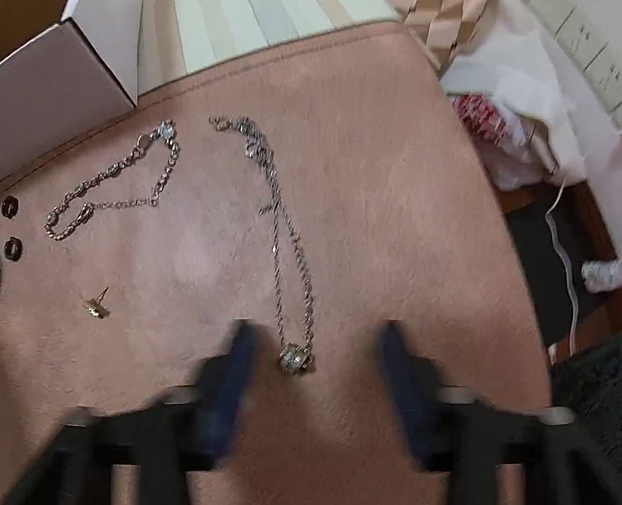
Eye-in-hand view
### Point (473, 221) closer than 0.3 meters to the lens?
yes

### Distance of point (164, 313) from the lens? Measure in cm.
That's 13.3 centimeters.

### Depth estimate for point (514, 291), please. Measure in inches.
The depth is 5.1 inches.

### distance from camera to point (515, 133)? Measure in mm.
442 millimeters or so.

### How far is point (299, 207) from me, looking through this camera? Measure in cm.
14.0 centimeters, roughly.

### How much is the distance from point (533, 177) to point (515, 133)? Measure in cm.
approx 15.4 centimeters

